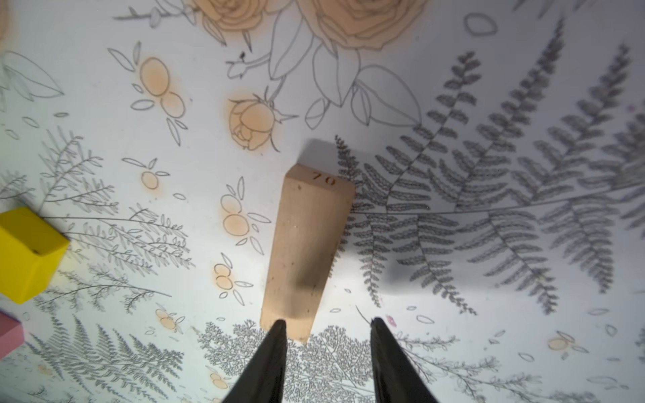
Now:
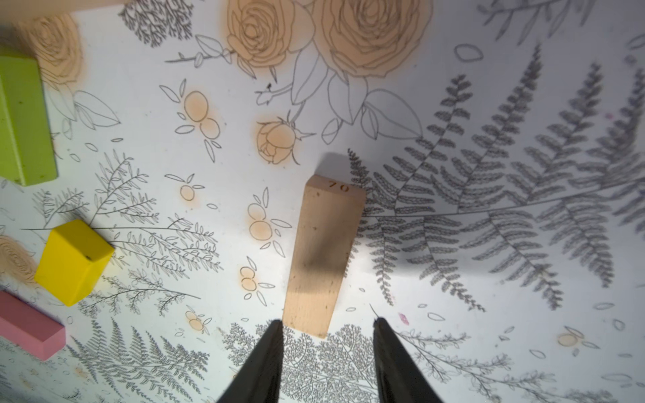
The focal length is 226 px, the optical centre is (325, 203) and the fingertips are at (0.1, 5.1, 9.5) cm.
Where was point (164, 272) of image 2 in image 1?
[129, 267]
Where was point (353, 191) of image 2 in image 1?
[340, 184]
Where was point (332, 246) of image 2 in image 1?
[316, 246]
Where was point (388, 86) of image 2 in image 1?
[385, 62]
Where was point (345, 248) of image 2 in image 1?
[330, 248]
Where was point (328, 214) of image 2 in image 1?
[311, 210]
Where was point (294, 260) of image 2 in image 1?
[272, 259]
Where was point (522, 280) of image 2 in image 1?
[517, 284]
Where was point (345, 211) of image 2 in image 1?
[330, 208]
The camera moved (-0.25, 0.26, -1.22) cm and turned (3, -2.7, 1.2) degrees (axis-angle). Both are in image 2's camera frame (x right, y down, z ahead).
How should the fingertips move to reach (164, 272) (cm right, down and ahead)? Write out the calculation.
Match in image 1: (129, 267)
Lens distortion: small
With the camera's turn undone = (129, 267) rotated by (-3, 2.7, -1.2) degrees = (145, 281)
Parallax in x = 145 - 164 = -19 px
Pixels from centre = 145 - 325 = -180 px
Depth = (focal length · move right - pixels from centre · move ahead) / parallax = (226 · (-0.25) - (-180) · (-1.22)) / (-19) = (-56.5 - 219.6) / (-19) = -276.1 / (-19) = 14.5 cm
Right of the camera ≈ -10.4 cm
Down from the camera ≈ 4.1 cm
Offset = (right, down, depth) - fingertips = (-10.4, 4.1, 14.5) - (0.1, 5.1, 9.5) = (-10.5, -1.0, 5.0) cm
Between the fingers? no
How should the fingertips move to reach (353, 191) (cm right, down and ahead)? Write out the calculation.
Match in image 1: (340, 184)
Lens distortion: small
With the camera's turn undone = (340, 184) rotated by (-3, 2.7, -1.2) degrees = (350, 195)
Parallax in y = 195 - 191 = 4 px, too small to triangulate
Estimated depth ≈ 9.7 cm
Right of the camera = (x - centre x) · depth / focal length = (353 - 325) · 9.7 / 226 = 1.2 cm
Down from the camera = (y - centre y) · depth / focal length = (191 - 203) · 9.7 / 226 = -0.5 cm
Offset = (right, down, depth) - fingertips = (1.2, -0.5, 9.7) - (0.1, 5.1, 9.5) = (1.1, -5.6, 0.2) cm
Between the fingers? no
